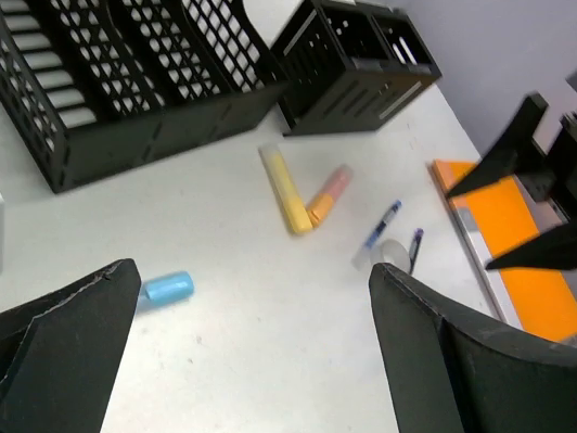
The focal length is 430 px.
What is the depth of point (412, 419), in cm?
10.6
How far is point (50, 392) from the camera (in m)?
0.094
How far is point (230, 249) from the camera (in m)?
0.438
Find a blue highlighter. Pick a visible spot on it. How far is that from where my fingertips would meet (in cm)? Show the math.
Where the fingertips would meet: pixel (252, 271), depth ≈ 14.9 cm
Blue highlighter: pixel (165, 287), depth ≈ 36.9 cm
Forward = object depth − fingertip depth = 36.9 − 14.9 = 22.0 cm
Right of the fingertips ≈ -8.3 cm
Down from the fingertips ≈ 3.9 cm
Total distance = √(forward² + right² + down²) = √(22.0² + (-8.3)² + 3.9²) = 23.8 cm
